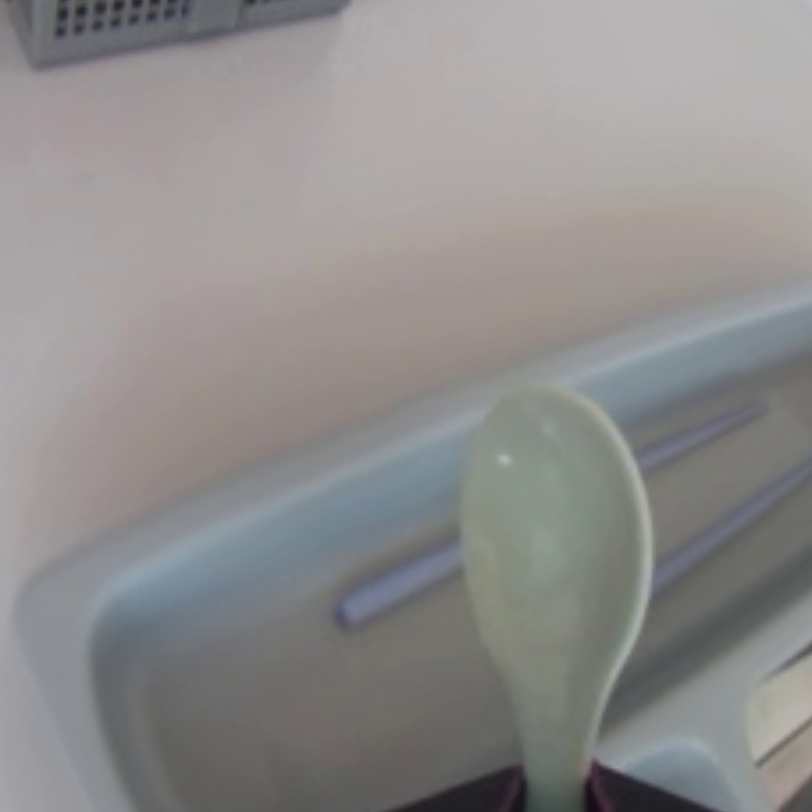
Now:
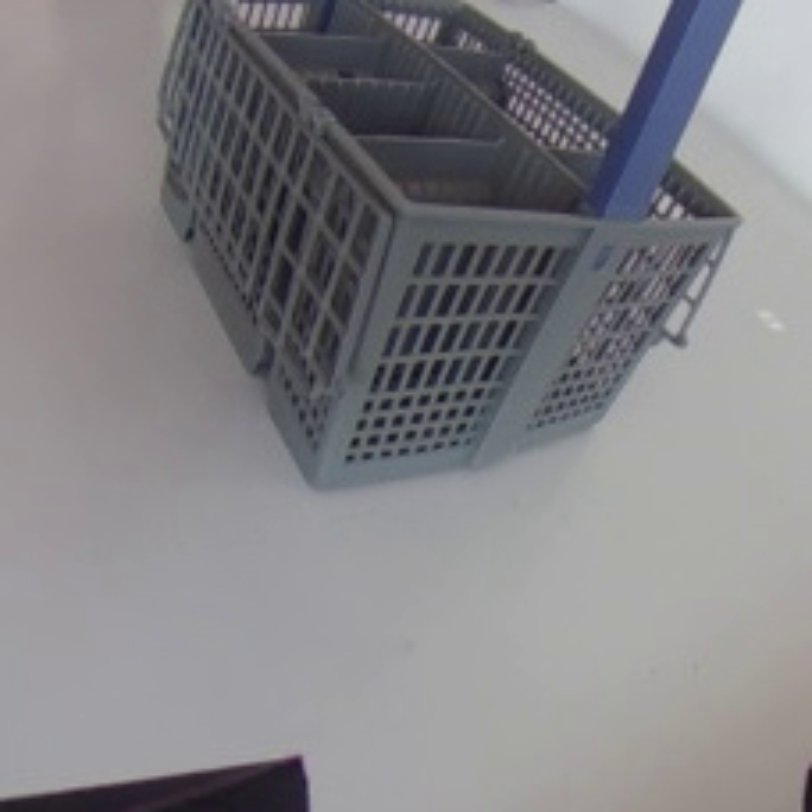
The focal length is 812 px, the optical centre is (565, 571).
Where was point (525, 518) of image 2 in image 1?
[237, 76]
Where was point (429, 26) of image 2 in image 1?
out of view
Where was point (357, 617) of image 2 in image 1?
[42, 156]
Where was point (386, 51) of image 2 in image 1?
out of view
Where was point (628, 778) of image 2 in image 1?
[286, 280]
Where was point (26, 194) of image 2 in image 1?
out of view
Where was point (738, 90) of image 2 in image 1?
out of view
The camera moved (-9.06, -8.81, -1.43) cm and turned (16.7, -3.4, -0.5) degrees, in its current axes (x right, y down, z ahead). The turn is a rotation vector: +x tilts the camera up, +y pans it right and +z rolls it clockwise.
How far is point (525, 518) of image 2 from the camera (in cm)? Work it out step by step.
In image 1: (237, 76)
Lens distortion: too large to triangulate
Estimated depth ~ 31.1 cm
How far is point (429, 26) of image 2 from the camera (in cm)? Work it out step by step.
In image 1: out of view, so can't triangulate
Estimated depth ~ 34.2 cm
